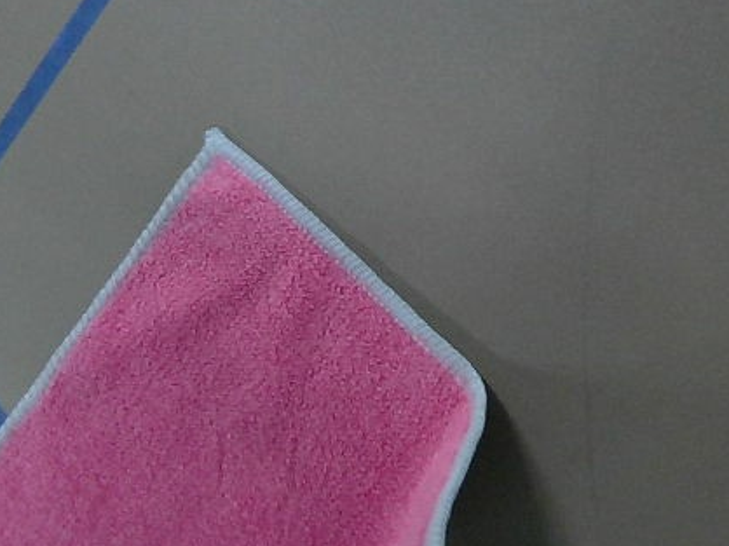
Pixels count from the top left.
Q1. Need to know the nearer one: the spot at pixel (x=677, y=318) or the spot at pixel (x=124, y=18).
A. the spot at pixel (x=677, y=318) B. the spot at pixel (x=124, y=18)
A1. A. the spot at pixel (x=677, y=318)

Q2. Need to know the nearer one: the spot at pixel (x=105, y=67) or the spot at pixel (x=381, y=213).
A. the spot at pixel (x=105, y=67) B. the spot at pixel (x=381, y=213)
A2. B. the spot at pixel (x=381, y=213)

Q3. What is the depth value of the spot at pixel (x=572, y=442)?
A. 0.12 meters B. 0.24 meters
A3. B. 0.24 meters

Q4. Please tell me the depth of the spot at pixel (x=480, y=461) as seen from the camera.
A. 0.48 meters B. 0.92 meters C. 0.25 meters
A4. C. 0.25 meters

